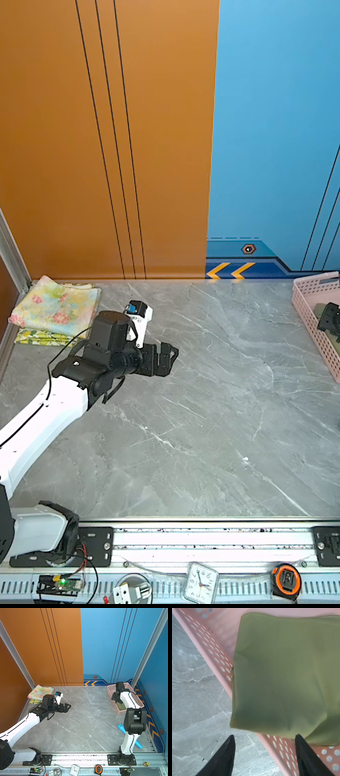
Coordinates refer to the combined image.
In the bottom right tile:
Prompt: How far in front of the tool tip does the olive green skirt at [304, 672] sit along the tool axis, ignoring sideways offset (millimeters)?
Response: Something like 106 millimeters.

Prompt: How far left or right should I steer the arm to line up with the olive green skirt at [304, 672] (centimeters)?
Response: That's 6.7 centimeters to the right.

